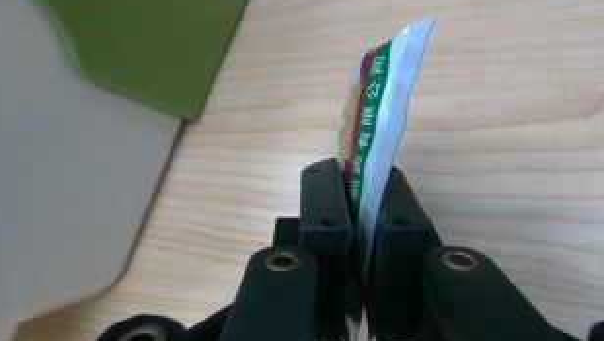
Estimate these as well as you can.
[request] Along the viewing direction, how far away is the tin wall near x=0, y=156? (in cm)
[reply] ~13.6 cm.
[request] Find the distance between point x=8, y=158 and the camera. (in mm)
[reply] ~138 mm.
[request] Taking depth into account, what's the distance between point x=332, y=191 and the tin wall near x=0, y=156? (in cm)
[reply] ~11.2 cm.
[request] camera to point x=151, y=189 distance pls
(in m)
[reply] ~0.199 m.
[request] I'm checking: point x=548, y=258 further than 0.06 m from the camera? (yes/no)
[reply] Yes.
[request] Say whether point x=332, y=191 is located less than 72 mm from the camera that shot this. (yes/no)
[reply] No.
